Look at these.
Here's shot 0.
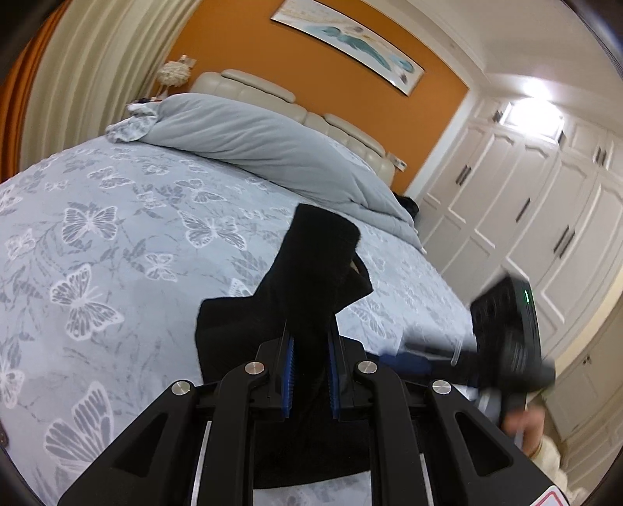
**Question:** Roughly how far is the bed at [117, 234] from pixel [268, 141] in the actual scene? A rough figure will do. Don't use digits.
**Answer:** sixty-eight centimetres

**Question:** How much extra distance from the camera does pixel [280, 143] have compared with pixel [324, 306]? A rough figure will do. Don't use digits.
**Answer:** seventy-four centimetres

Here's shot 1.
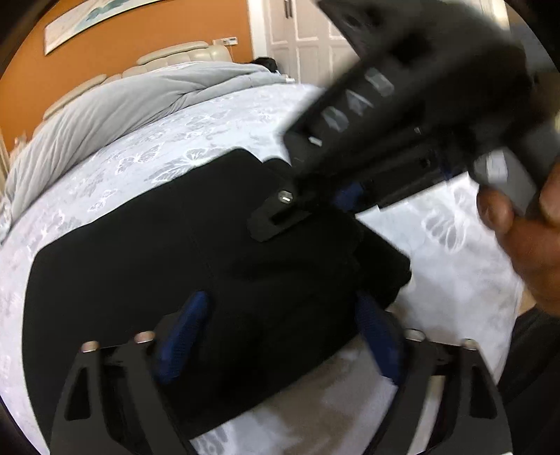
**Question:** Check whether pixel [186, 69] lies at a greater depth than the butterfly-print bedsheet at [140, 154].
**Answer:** yes

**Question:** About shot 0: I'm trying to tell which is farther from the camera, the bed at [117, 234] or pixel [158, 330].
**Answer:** the bed at [117, 234]

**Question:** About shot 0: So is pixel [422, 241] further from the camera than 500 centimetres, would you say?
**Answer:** no

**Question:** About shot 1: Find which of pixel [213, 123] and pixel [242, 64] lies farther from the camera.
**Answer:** pixel [242, 64]

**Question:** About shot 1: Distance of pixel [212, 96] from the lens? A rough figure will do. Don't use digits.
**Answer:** eighty-three centimetres

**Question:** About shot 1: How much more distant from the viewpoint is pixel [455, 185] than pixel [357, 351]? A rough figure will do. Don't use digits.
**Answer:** twelve centimetres

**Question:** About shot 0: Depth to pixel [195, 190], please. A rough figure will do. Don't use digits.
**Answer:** fifty-eight centimetres

